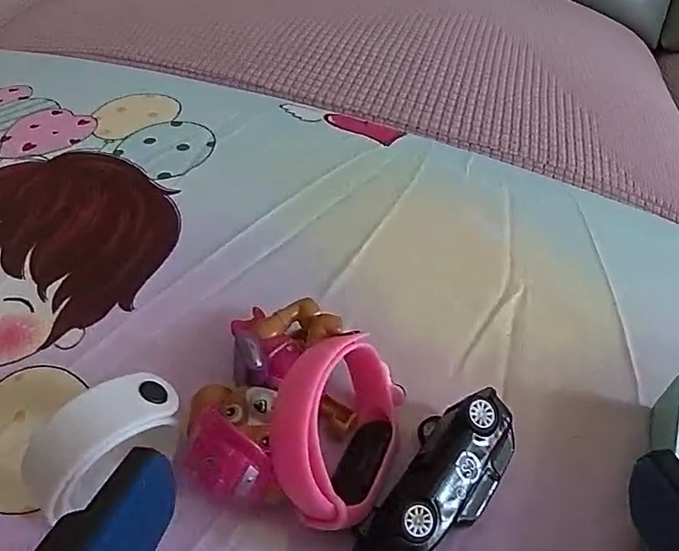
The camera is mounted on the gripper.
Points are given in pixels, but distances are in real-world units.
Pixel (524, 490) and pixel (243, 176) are 208 millimeters apart.
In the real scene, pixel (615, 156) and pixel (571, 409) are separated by 258 millimeters, point to point.
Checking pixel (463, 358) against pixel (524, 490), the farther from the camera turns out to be pixel (463, 358).
